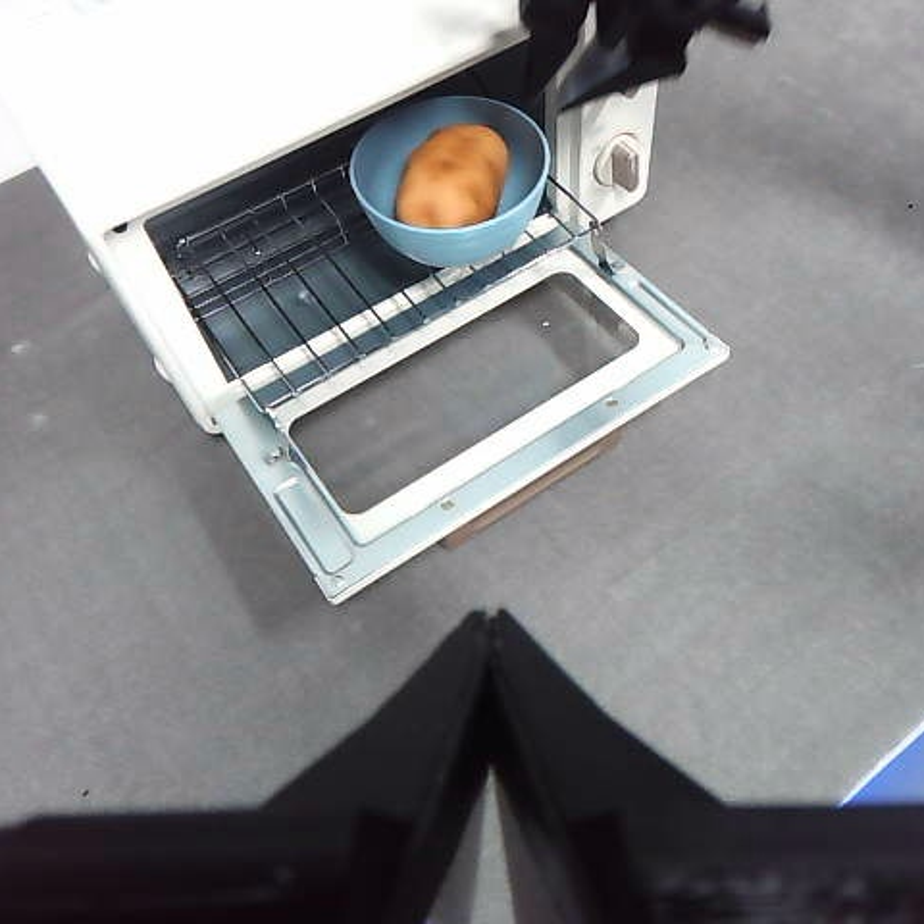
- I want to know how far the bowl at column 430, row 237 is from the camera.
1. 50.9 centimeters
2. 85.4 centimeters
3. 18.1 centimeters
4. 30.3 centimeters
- 1
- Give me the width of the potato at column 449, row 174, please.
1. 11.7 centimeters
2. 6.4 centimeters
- 2
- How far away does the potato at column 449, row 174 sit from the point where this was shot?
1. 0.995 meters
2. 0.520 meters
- 2
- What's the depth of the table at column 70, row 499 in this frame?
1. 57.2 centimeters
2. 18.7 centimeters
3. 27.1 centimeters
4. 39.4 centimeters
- 1
